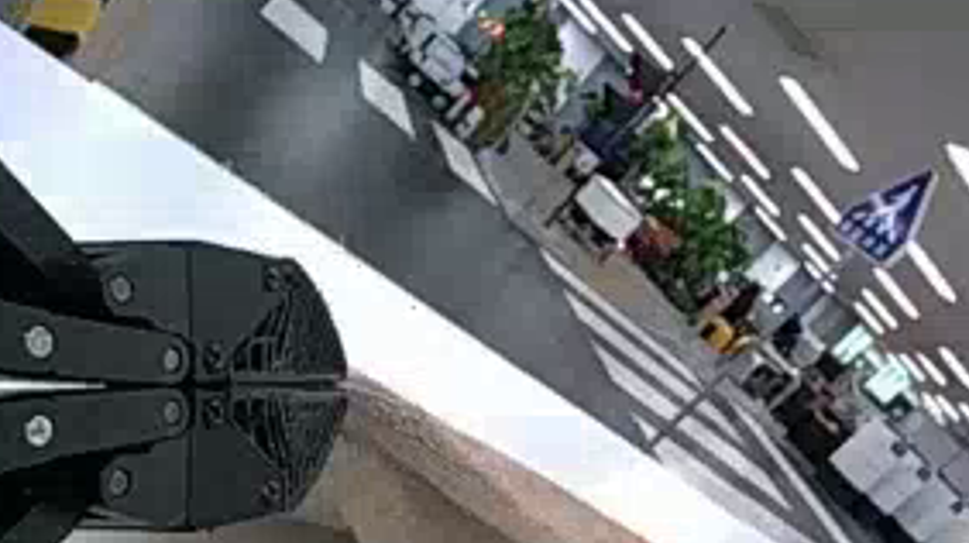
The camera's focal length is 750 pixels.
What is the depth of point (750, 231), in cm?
792.8
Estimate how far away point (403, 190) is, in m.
4.756
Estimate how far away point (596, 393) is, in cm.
440.0
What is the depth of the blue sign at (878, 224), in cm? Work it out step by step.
Actual span: about 42.4 cm
Edge pixels: (861, 250), (909, 178)
Apparent span = sqrt((909 - 861)^2 + (250 - 178)^2) = 87 px
Distance from the camera = focal length * actual span / apparent span = 750 * 42.4 / 87 = 365.5 cm
